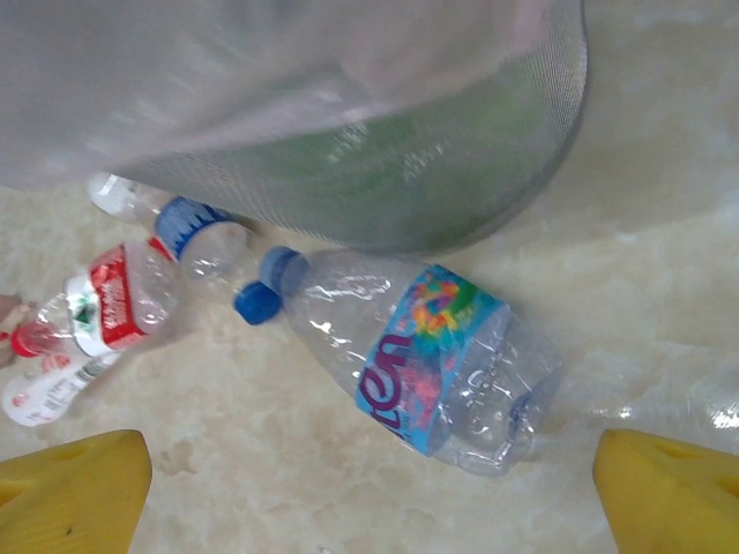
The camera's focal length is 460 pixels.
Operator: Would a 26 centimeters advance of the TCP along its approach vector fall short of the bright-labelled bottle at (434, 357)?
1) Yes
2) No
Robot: 2
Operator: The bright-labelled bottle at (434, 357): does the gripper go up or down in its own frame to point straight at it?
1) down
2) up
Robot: 1
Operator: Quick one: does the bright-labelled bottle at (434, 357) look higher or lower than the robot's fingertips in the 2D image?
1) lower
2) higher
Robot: 2
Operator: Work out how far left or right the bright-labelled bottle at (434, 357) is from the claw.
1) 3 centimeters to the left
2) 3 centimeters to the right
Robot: 2
